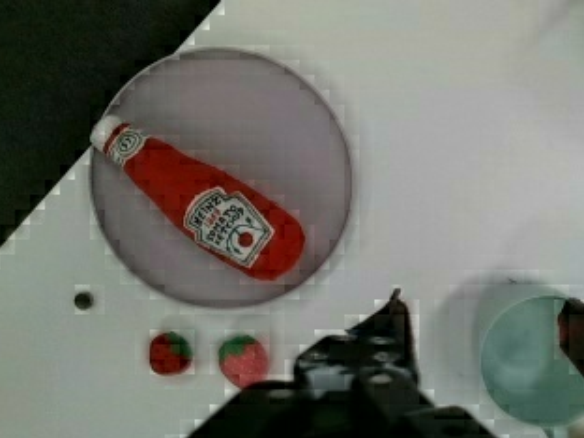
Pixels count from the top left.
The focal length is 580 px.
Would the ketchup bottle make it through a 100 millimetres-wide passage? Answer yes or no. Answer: Yes
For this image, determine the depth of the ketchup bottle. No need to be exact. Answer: 496 millimetres
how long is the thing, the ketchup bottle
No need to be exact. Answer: 215 millimetres
